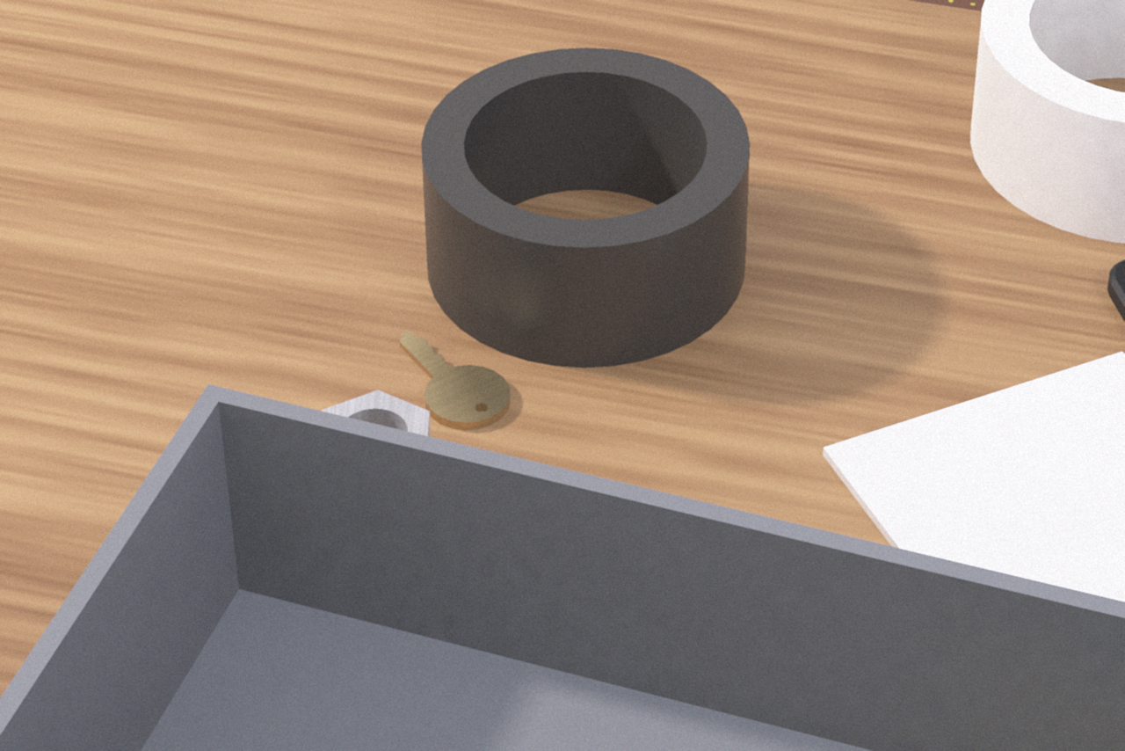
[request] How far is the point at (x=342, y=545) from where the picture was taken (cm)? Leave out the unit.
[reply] 87.4
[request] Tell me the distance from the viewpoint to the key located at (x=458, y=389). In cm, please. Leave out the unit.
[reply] 96.5
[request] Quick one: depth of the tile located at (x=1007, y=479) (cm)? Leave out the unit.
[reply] 93.2
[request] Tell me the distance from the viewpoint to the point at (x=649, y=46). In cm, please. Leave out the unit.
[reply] 110.4
